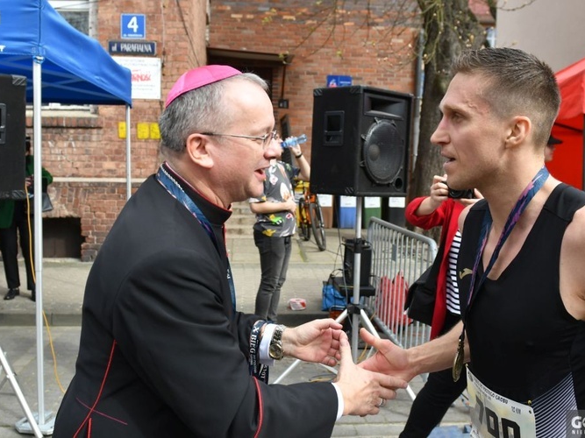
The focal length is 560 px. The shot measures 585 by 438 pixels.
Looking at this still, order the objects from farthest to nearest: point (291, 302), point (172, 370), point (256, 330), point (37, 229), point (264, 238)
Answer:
point (291, 302), point (264, 238), point (37, 229), point (256, 330), point (172, 370)

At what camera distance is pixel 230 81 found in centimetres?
164

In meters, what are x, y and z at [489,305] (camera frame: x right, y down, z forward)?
(0.58, 0.26, 1.65)

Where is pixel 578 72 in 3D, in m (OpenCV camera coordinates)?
(2.37, -1.22, 4.64)

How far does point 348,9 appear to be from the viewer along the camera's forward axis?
1318 cm

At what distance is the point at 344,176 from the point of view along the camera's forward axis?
176 inches

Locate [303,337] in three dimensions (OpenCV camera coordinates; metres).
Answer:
(0.04, 0.45, 2.09)

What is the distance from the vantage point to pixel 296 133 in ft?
44.0

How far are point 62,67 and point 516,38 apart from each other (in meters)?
8.17

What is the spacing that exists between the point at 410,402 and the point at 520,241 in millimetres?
3198

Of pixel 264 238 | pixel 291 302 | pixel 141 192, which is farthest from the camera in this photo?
pixel 291 302

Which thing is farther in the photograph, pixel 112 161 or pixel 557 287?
pixel 112 161

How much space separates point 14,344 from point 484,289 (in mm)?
5385

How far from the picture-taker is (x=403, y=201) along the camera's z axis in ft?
31.9

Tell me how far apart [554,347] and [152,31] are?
29.0 ft

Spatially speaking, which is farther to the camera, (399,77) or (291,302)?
(399,77)

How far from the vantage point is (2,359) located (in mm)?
3691

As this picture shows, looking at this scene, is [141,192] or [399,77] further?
[399,77]

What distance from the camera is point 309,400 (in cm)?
153

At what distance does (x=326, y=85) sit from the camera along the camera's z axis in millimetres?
13194

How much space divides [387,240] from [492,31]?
12.8 meters

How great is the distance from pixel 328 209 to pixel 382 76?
3.41m

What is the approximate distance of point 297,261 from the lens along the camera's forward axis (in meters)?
9.69
